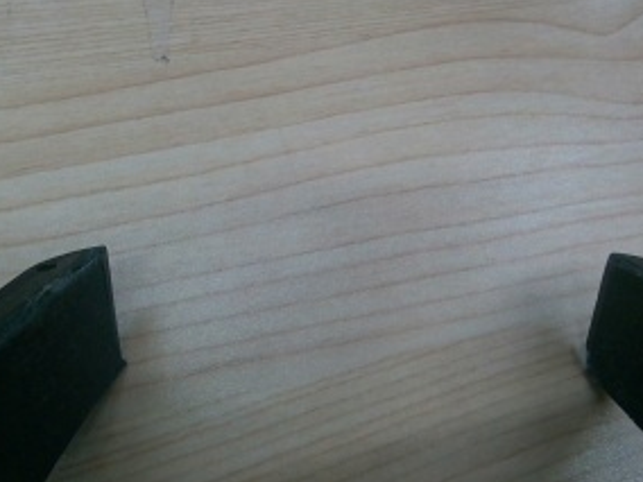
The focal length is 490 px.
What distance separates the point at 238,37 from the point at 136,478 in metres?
0.11

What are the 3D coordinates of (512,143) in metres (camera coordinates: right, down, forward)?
(0.046, -0.024, 0.121)

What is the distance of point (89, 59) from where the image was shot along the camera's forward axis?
0.13 metres

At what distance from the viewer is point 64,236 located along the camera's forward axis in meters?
0.10

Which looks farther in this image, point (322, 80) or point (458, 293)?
point (322, 80)

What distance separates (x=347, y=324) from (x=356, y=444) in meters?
0.02

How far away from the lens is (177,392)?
92mm

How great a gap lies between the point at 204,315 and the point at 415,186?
0.06m

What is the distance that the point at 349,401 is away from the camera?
0.09 meters

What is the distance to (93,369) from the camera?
0.08 m

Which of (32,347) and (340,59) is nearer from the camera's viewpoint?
(32,347)

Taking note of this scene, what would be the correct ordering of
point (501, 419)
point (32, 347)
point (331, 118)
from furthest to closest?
point (331, 118) → point (501, 419) → point (32, 347)

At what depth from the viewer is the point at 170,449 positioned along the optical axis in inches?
3.44

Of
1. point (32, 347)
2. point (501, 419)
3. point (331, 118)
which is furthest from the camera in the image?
point (331, 118)

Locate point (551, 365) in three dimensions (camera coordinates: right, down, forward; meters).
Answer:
(0.045, 0.024, 0.097)

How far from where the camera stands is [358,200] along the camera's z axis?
112mm

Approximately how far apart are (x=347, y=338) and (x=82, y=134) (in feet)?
0.26

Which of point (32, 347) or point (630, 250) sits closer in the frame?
point (32, 347)

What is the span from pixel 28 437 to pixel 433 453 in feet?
0.22

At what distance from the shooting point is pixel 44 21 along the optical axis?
5.29 inches

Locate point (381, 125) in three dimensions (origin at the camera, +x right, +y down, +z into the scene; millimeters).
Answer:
(15, -28, 122)

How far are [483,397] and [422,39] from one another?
95 mm

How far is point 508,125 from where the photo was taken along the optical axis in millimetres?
123
